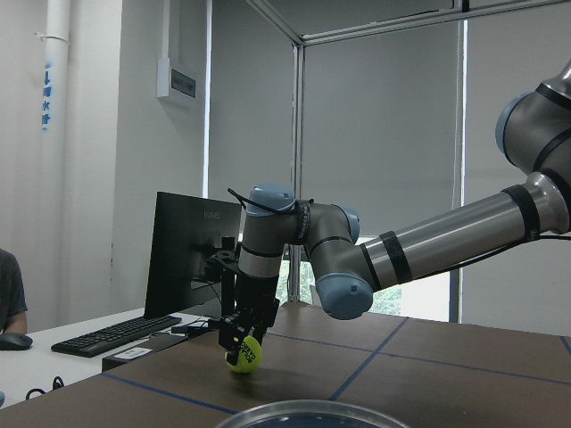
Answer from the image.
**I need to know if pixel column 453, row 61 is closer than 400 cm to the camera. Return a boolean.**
true

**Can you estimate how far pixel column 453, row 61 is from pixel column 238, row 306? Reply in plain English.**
The real-world distance between pixel column 238, row 306 and pixel column 453, row 61 is approximately 230.9 cm.

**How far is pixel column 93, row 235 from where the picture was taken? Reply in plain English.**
Relative to the camera, pixel column 93, row 235 sits at a depth of 234.9 cm.

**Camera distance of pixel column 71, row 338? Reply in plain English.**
Along the camera's viewing axis, pixel column 71, row 338 is 127.8 cm out.

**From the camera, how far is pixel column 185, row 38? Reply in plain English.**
Pixel column 185, row 38 appears at a camera distance of 285.0 cm.

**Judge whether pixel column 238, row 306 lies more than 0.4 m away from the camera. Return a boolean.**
true

